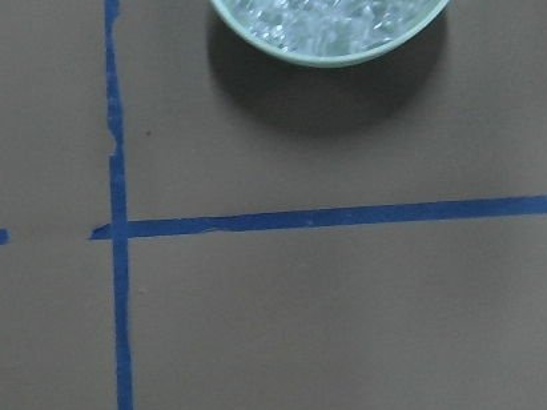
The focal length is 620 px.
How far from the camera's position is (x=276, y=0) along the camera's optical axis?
0.325m

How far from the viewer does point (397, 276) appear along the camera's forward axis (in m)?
0.346

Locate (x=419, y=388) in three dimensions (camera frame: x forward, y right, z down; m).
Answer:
(0.340, 0.079, 0.100)

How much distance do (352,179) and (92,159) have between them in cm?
15.5

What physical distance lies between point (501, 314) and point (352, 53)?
0.160 m

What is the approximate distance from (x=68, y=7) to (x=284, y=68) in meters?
0.141

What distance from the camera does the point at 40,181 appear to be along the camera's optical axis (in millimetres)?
370

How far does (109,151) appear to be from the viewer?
1.205 ft

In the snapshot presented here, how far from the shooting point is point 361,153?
35.4 centimetres

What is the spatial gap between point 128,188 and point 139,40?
0.090 metres

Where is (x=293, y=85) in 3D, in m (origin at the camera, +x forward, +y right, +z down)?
(0.360, 0.011, -0.069)

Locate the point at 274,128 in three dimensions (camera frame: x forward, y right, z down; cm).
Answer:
(35.9, 0.1, -4.4)

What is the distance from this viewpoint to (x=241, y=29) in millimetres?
308

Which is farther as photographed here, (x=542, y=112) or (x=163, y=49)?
(x=163, y=49)

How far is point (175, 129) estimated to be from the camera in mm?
365

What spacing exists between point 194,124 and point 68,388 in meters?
0.174

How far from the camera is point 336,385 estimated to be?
1.128 feet

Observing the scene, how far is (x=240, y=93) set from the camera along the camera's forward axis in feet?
1.190

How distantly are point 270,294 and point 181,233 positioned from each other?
6.3cm

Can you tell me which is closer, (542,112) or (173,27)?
(542,112)
